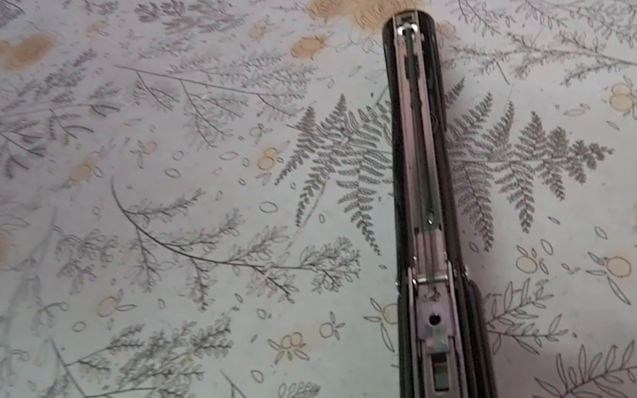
From the camera's point of view, is pixel (588, 367) more than 10 cm away? Yes or no? Yes
Would pixel (83, 145) be farther from the viewpoint than pixel (145, 216)? Yes or no? Yes
Compare pixel (339, 13) with pixel (266, 389): which one is closer to the camera? Pretty sure it's pixel (266, 389).
Estimate the true distance between pixel (339, 13) and pixel (262, 203). About 13.7 cm apart.
What distance is there between pixel (588, 367) and pixel (83, 145)? ~29.5 cm
What distance is pixel (262, 203) from the camera at? Around 24.5 cm.
What depth would a depth sensor at the camera report for pixel (163, 302)? It's roughly 23.4 cm from the lens.
